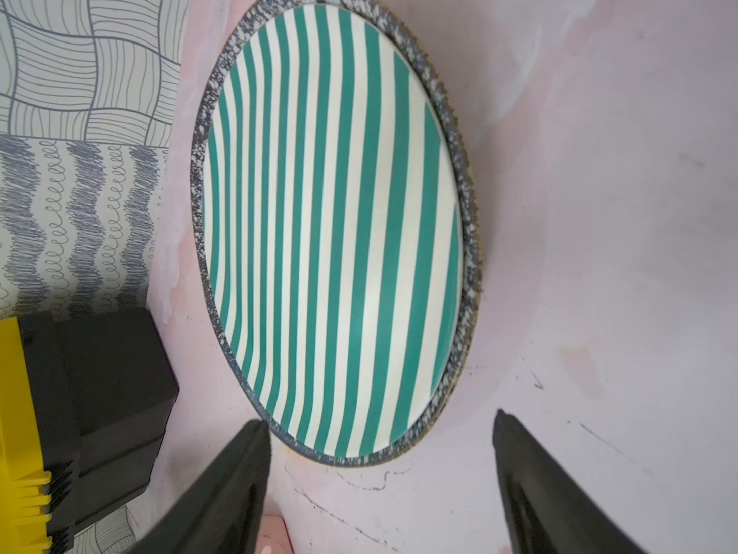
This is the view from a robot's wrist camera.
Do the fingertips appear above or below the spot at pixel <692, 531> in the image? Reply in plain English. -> The fingertips appear above the spot at pixel <692, 531> in the image.
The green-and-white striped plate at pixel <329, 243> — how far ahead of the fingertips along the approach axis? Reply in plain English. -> Still 11.8 cm.
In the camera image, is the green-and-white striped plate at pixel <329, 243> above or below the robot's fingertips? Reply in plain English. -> In the camera image, the green-and-white striped plate at pixel <329, 243> is above the robot's fingertips.
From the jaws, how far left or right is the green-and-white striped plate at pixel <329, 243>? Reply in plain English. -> That's 3.0 cm left.
